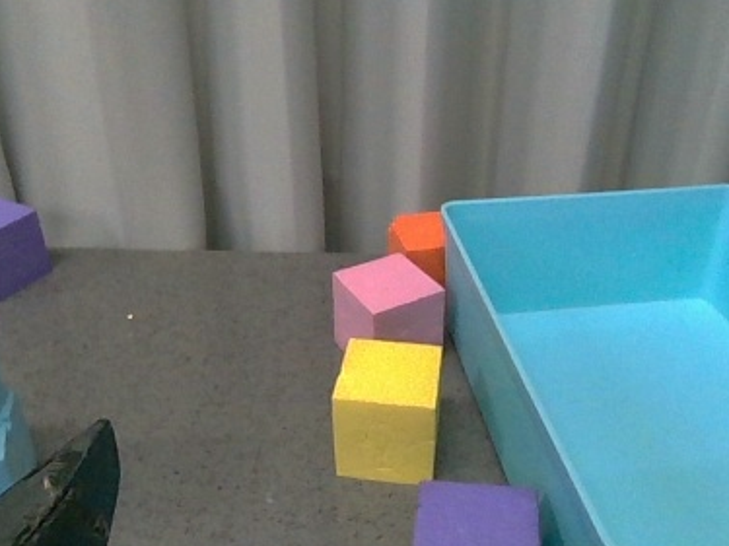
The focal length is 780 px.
(1) how far away is pixel x=207, y=18 from the camera in this shot
(Unit: centimetres) Roughly is fine.
Solution: 63
(2) Is the distance from the camera to pixel x=286, y=477 smaller than the distance from the camera to pixel x=372, y=197?
Solution: yes
(3) Give me the range from the camera to pixel x=216, y=523. (Unit: centimetres) Roughly is fine.
Solution: 44
(4) Of the two, pixel x=728, y=131 and pixel x=506, y=377, which one is farther back?
Solution: pixel x=728, y=131
(5) Tell me the distance from the viewpoint to pixel x=623, y=459. (Unit: centimetres) Roughly is fine.
Solution: 48
(6) So how far is pixel x=506, y=377 from pixel x=372, y=197, in centimetres? Roughly is fine.
Solution: 33
